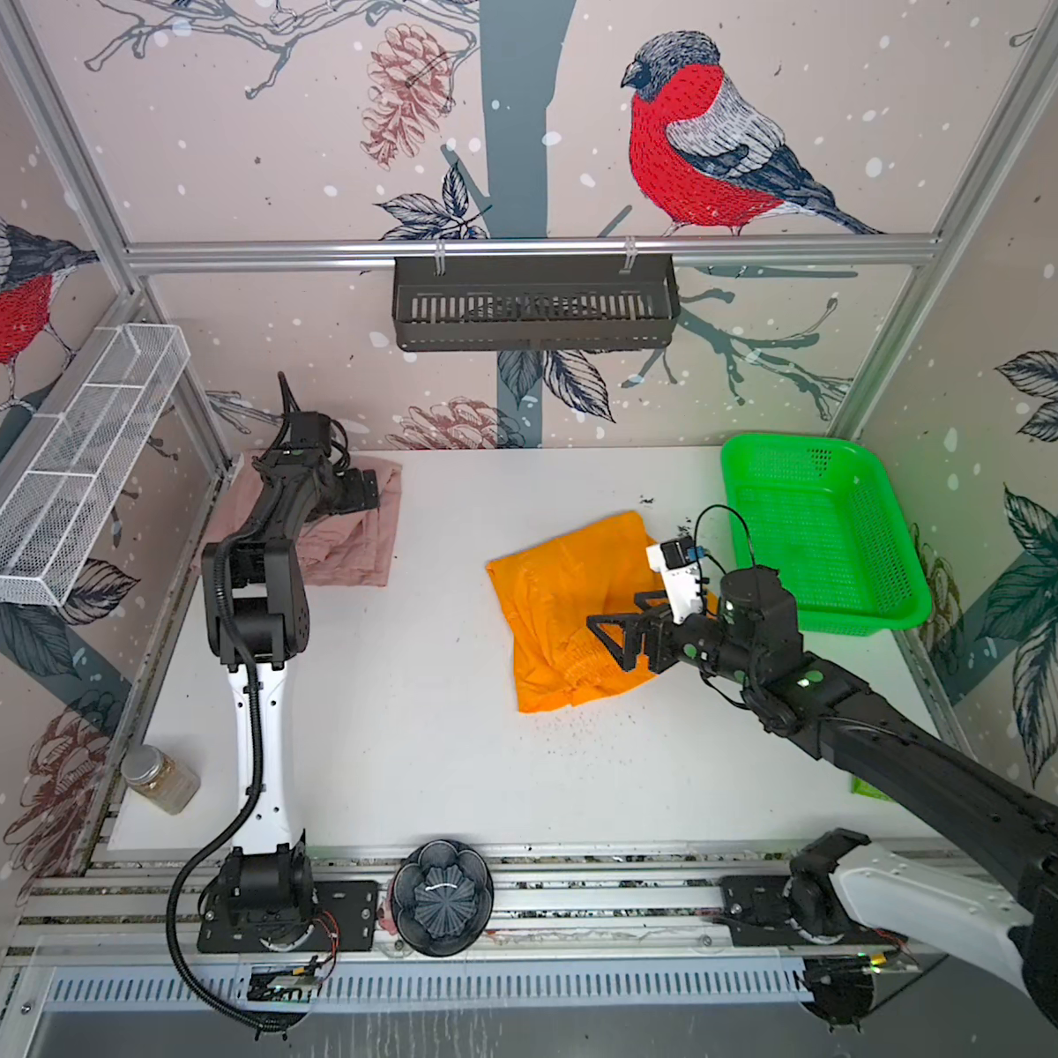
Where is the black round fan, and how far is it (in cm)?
(443, 890), 75.2 cm
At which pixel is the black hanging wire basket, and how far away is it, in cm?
(460, 308), 107.6 cm
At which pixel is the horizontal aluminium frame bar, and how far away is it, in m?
(145, 253), 0.929 m
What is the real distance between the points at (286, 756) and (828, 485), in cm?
98.2
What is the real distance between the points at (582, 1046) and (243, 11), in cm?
121.1
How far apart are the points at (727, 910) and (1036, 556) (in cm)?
56.8
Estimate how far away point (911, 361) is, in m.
1.037
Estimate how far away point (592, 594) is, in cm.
97.4
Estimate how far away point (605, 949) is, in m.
0.728
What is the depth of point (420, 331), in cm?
91.8
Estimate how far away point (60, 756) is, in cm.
82.2
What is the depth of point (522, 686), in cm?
91.5
